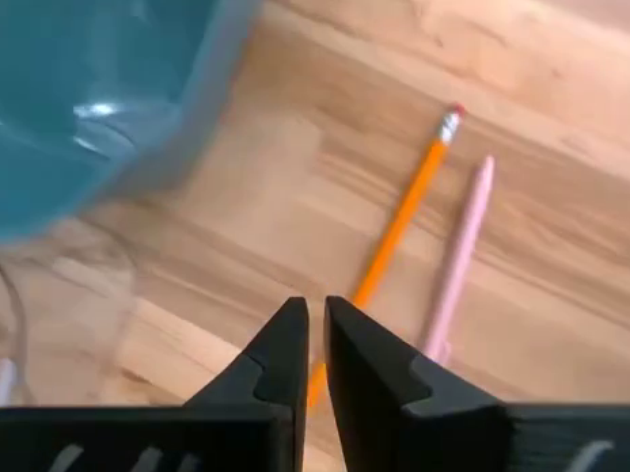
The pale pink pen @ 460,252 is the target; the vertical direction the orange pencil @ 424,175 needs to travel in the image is down.
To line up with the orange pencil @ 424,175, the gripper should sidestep right.
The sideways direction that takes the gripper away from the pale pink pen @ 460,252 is left.
